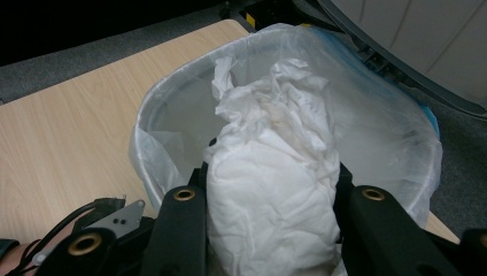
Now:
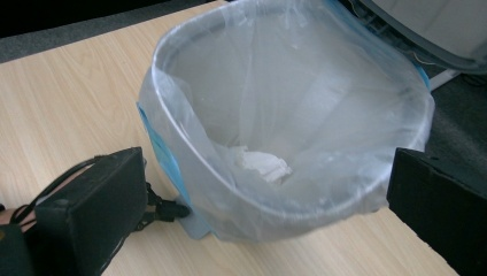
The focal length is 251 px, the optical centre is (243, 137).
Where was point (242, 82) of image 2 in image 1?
hidden
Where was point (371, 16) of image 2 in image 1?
[370, 51]
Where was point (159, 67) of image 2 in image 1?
[142, 126]
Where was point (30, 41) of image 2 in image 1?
[57, 63]
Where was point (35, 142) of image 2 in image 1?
[49, 173]
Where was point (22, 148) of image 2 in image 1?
[38, 180]
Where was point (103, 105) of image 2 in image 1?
[113, 134]
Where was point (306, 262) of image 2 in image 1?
out of view
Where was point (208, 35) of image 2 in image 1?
[197, 81]
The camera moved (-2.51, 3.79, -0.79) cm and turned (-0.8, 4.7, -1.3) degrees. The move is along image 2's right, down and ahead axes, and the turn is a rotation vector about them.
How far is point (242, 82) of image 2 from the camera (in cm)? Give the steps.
In image 1: hidden, so can't triangulate
Depth by eye ≈ 28.1 cm
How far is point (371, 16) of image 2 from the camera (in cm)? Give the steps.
In image 1: (370, 51)
Lens distortion: small
With the camera's turn undone = (370, 51) rotated by (0.8, -4.7, 1.3) degrees = (348, 53)
Disparity in y = 53 - 16 = 37 px
Pixels from centre = 53 - 137 = -84 px
Depth = (focal length · move down - pixels from centre · move ahead) / disparity = (251 · 3.79 - (-84) · (-0.79)) / 37 = (951.29 - 66.36) / 37 = 884.93 / 37 = 23.9 cm
